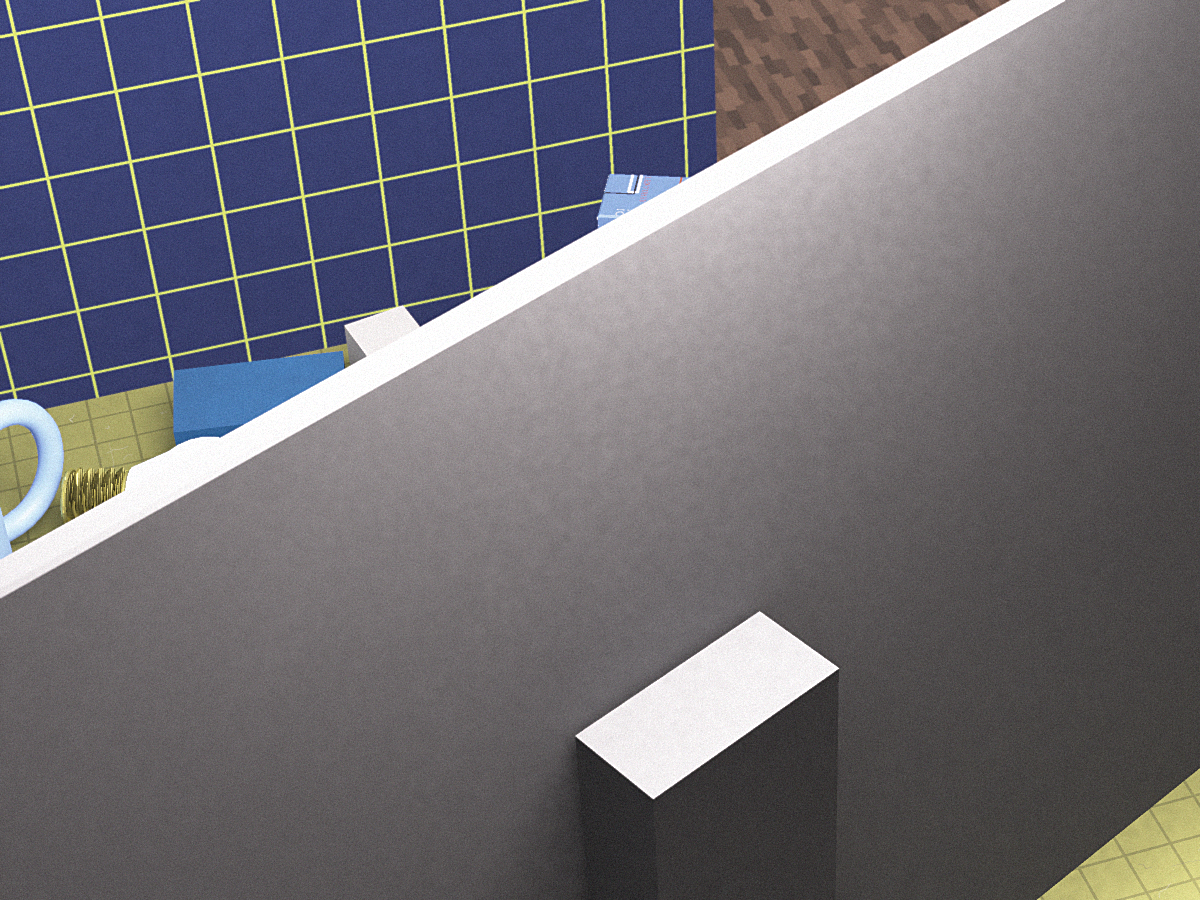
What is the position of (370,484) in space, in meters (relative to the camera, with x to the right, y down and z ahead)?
(-0.042, 0.006, 0.471)

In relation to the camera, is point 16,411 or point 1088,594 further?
point 16,411

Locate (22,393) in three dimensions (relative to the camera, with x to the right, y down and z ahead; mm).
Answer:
(-340, -33, 1512)

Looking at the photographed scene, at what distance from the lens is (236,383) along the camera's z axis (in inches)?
41.30

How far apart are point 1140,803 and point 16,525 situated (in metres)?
0.458

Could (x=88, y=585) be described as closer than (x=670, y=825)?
Yes

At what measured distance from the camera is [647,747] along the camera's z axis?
1.801ft

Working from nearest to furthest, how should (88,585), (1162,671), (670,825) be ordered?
(88,585) < (670,825) < (1162,671)

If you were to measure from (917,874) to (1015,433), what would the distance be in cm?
14.3

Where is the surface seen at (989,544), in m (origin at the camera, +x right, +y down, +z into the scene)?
(0.097, 0.023, 0.639)

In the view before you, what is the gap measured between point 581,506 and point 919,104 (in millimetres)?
109

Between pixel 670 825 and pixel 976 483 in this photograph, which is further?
pixel 976 483

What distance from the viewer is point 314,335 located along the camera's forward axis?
1.546 metres

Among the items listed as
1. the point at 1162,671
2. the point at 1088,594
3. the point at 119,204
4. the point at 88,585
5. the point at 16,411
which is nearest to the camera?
the point at 88,585

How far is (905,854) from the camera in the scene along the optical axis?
688 mm

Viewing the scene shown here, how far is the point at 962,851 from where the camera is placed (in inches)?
27.99

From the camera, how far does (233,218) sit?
147.8cm

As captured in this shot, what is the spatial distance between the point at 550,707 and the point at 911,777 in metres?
0.159

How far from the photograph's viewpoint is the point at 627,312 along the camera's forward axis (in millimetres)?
498

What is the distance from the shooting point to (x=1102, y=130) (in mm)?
583

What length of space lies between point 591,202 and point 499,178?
0.063m

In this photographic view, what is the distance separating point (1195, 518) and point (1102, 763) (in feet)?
0.270

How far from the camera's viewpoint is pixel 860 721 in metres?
0.637
